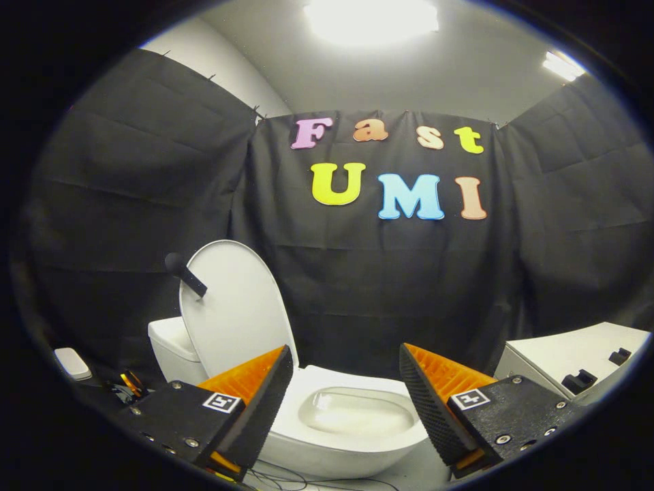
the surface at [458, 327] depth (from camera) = 1001 mm
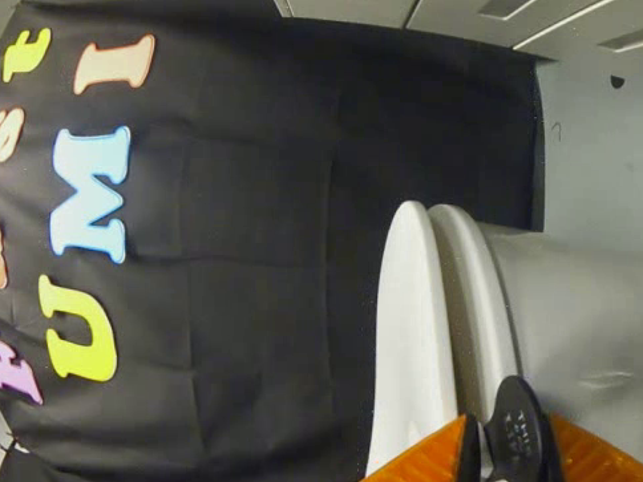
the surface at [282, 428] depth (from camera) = 1068 mm
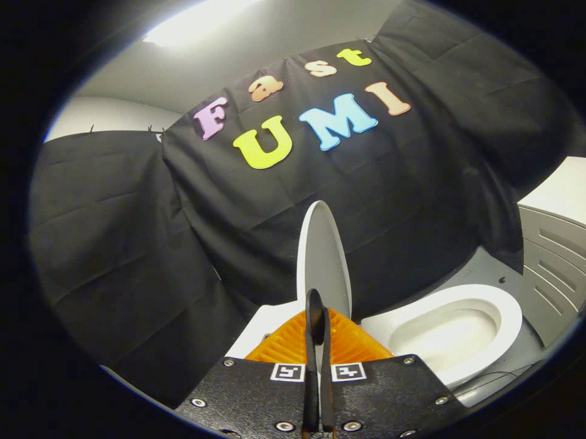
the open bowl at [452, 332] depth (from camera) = 267 mm
